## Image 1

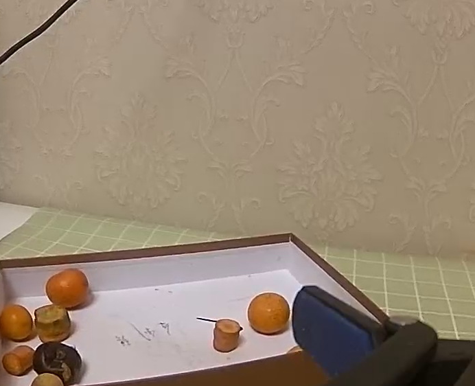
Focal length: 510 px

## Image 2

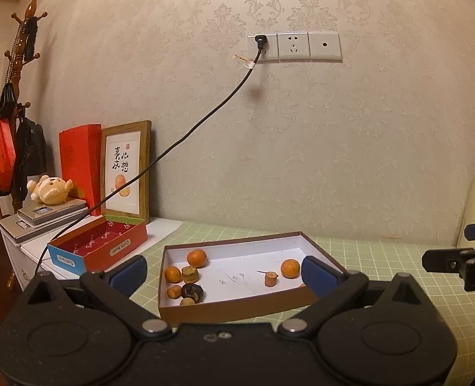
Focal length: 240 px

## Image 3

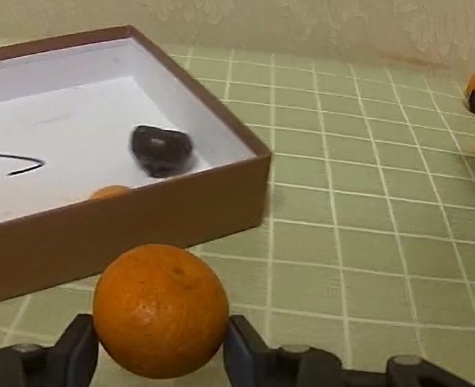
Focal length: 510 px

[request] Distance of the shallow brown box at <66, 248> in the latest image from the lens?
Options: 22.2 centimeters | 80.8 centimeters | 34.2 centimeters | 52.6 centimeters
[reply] 22.2 centimeters
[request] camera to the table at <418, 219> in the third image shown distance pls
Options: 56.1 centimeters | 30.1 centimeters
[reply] 30.1 centimeters
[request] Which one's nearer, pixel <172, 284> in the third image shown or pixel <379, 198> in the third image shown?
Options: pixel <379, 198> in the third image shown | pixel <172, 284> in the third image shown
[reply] pixel <172, 284> in the third image shown
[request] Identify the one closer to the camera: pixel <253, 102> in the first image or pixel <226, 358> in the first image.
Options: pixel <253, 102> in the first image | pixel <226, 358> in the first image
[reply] pixel <226, 358> in the first image
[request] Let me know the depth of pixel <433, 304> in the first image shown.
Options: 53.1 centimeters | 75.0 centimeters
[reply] 53.1 centimeters
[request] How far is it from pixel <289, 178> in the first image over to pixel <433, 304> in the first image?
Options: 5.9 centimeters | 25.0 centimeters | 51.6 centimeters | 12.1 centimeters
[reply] 25.0 centimeters
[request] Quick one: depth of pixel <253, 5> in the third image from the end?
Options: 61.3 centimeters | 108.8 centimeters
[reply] 61.3 centimeters
